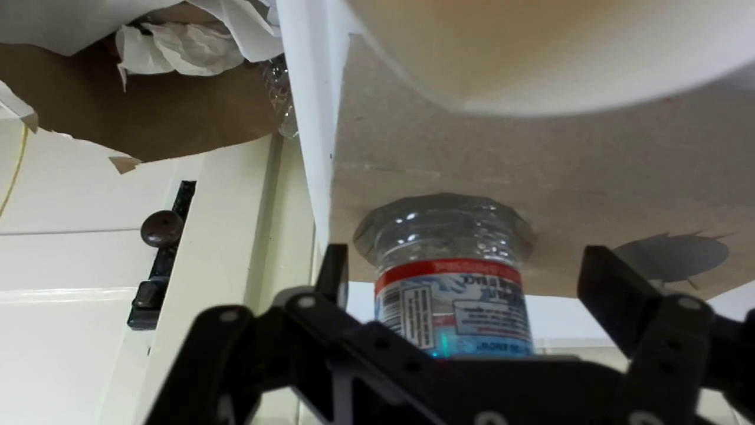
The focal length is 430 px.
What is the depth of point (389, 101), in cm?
12.5
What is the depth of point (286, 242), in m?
0.519
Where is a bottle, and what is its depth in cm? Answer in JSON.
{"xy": [444, 242], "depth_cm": 16.2}
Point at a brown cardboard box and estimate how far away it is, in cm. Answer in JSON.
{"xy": [630, 175], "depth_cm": 15.4}
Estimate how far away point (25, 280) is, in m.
0.631
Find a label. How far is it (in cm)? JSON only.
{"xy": [449, 301], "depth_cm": 15.0}
